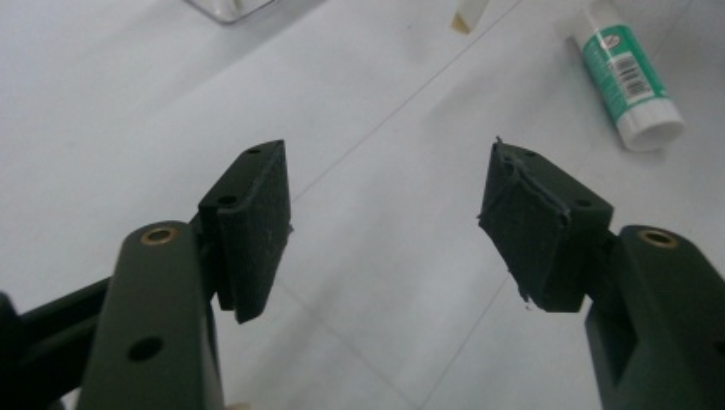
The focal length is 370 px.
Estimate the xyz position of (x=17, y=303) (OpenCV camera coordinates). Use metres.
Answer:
(-0.124, 0.036, 0.133)

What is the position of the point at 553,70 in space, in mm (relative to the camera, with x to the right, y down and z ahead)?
(115, -80, 220)

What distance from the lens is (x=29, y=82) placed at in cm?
18.6

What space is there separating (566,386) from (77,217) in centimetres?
20.3

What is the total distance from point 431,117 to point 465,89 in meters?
0.031

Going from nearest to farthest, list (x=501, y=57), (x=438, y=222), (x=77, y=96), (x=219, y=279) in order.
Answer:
(x=219, y=279) → (x=438, y=222) → (x=77, y=96) → (x=501, y=57)

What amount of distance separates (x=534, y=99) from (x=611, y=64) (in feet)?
0.139

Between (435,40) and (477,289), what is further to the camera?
(435,40)

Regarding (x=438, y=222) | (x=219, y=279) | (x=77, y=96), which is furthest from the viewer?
(x=77, y=96)

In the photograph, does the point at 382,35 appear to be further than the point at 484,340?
Yes

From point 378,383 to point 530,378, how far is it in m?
0.056

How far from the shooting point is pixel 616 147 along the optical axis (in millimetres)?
194

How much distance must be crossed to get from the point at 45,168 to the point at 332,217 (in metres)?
0.129

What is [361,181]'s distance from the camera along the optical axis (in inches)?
6.76

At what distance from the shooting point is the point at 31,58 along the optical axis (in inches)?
7.69

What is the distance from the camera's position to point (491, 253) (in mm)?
159

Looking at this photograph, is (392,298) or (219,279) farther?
(392,298)

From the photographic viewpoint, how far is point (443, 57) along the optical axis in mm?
219

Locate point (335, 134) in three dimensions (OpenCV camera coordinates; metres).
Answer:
(-0.012, -0.035, 0.184)

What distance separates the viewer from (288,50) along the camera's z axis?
0.212 m

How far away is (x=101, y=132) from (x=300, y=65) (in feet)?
0.342

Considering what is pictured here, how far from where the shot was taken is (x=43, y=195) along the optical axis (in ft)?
0.511

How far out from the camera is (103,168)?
165mm
